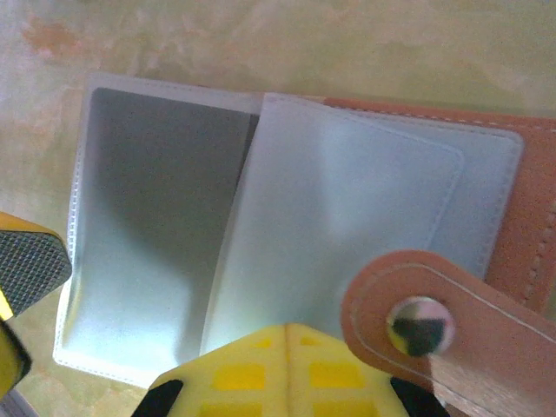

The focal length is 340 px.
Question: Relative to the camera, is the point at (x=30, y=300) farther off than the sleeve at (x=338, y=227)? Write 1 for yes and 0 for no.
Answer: 1

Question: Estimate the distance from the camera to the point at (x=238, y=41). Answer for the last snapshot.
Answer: 0.114 m

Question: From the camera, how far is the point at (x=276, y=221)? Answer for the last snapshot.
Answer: 0.089 m

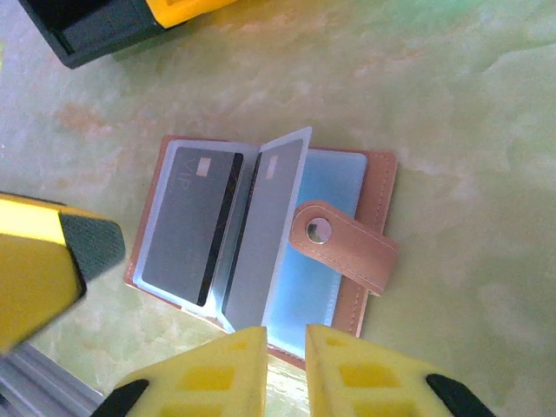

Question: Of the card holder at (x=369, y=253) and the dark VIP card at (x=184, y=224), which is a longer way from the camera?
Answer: the dark VIP card

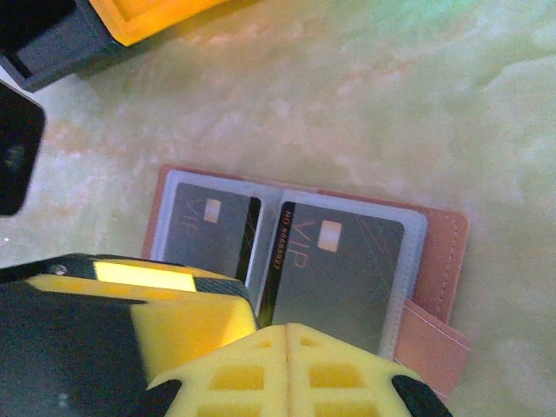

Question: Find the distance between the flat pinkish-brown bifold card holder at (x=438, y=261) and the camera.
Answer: 0.121 m

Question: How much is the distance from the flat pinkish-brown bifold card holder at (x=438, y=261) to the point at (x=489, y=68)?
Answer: 0.073 m

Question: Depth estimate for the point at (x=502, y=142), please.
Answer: 0.116 m

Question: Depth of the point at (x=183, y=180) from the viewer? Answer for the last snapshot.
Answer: 0.178 m

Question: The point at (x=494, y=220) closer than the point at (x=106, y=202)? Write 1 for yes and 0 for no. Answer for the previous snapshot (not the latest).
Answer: 1

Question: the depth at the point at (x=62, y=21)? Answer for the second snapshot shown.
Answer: 0.268 m

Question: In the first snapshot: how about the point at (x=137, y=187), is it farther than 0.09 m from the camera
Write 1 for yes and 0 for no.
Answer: 1

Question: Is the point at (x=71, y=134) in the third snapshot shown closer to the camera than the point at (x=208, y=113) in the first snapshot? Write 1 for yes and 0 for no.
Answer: 0

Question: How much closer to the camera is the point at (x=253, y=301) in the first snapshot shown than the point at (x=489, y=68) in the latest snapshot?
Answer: 0.029 m

